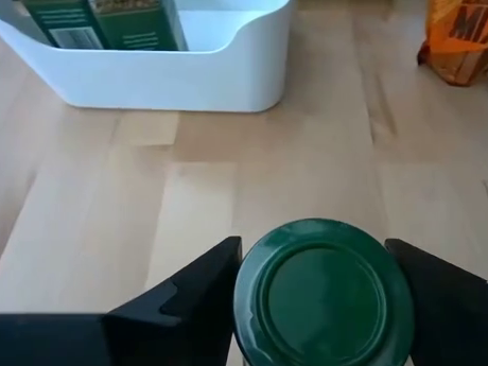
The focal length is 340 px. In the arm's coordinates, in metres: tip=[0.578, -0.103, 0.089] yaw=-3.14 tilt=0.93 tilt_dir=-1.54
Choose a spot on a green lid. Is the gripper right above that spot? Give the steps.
Green lid: pixel (323, 297)
Spot straight below the gripper: (305, 254)
Error right in the picture ≈ 0.002 m
Error up in the picture ≈ -0.020 m
Picture right, in the arm's axes = (cos(yaw), sin(yaw)) = (cos(-3.14), sin(-3.14)) = (-1.000, -0.002)
Picture up, in the arm's axes = (-sin(yaw), cos(yaw)) = (0.002, -1.000)
Move = error right × picture right + error up × picture up = 0.002 × (-1.000, -0.002) + (-0.020) × (0.002, -1.000) = (-0.002, 0.020) m
Goal = tip + move = (0.578, -0.103) + (-0.002, 0.020) = (0.576, -0.083) m
Length of the move = √((-0.002)² + 0.020²) = 0.02010 m
Lined up (within 0.02 m)? 0.02010 ≥ 0.02, so no
